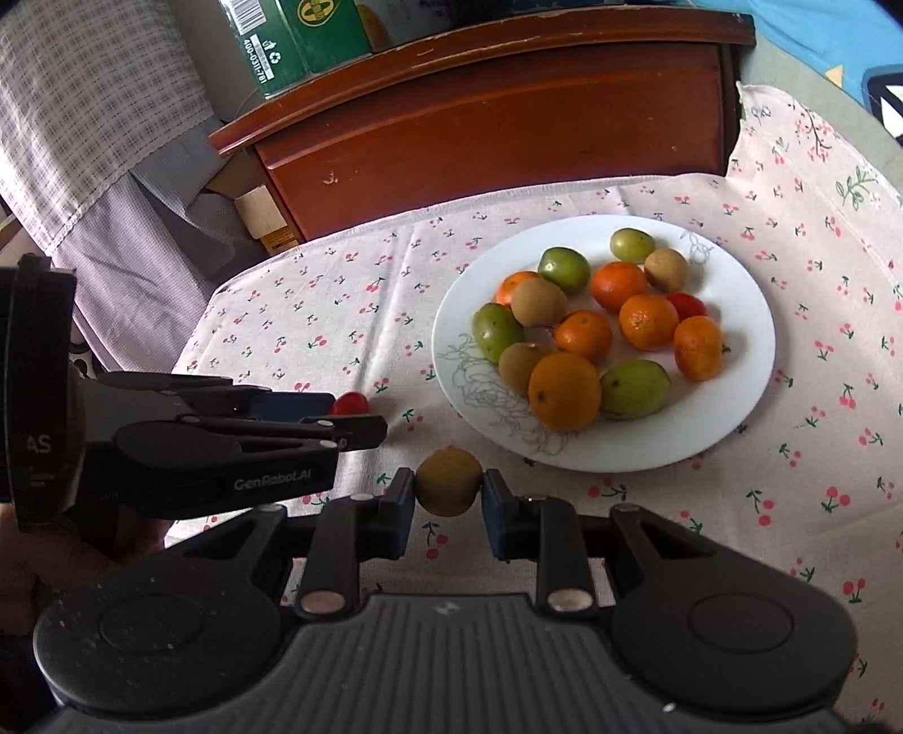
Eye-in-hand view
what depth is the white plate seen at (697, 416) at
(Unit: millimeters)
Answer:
171 millimeters.
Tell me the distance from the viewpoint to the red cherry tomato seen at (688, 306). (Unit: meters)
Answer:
0.201 meters.
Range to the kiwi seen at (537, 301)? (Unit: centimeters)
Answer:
21.2 centimeters.
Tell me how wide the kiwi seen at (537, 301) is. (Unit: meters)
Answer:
0.030 meters.
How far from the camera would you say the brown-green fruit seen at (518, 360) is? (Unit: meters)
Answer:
0.204 meters.
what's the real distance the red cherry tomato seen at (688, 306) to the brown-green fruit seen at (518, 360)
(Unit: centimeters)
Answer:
10.2 centimeters.
